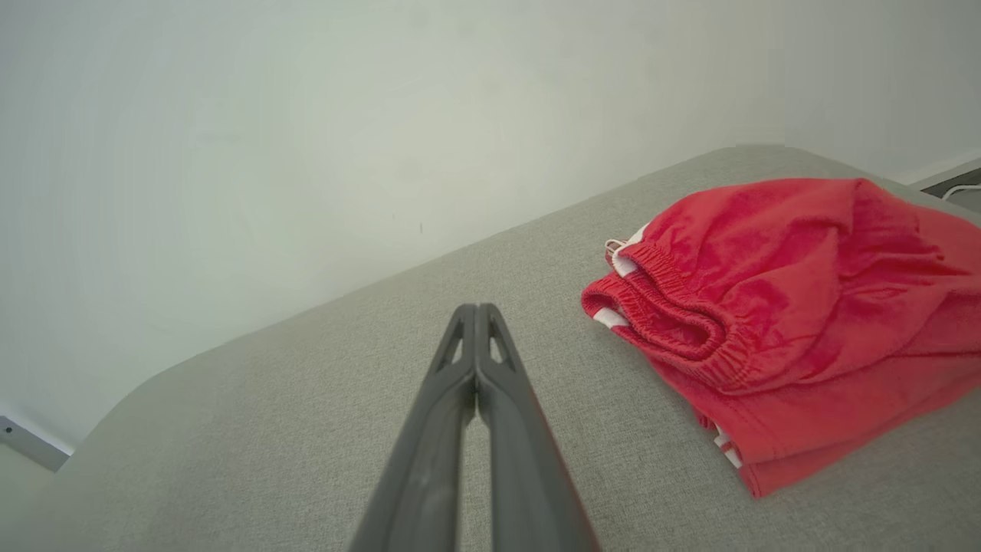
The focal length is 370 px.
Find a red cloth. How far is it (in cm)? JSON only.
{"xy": [792, 296], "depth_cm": 17.4}
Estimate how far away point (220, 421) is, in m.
0.381
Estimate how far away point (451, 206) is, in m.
0.613
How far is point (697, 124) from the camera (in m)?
0.562
